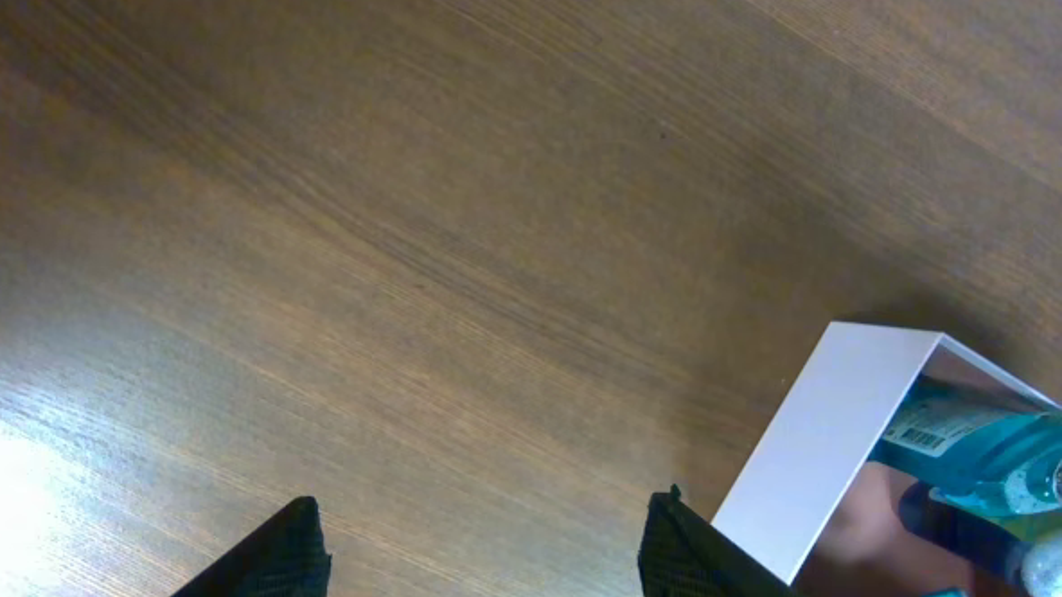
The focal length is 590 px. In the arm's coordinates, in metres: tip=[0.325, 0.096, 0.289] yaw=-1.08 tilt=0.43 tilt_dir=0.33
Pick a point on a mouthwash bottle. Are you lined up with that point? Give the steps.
Mouthwash bottle: pixel (973, 443)
Where the gripper would land: (456, 353)
Offset right in the image ≈ 0.275 m
Offset up in the image ≈ -0.038 m
Image right, in the arm's axes = (cos(yaw), sin(yaw)) = (cos(-1.08), sin(-1.08)) = (0.471, -0.882)
Image up, in the arm's axes = (-sin(yaw), cos(yaw)) = (0.882, 0.471)
Move = offset right × image right + offset up × image up = 0.275 × (0.471, -0.882) + (-0.038) × (0.882, 0.471) = (0.096, -0.260) m
Target = tip + move = (0.325, 0.096) + (0.096, -0.260) = (0.421, -0.164) m
Length of the move = √(0.096² + (-0.260)²) = 0.277 m
Lined up (within 0.02 m)? 0.277 ≥ 0.02, so no
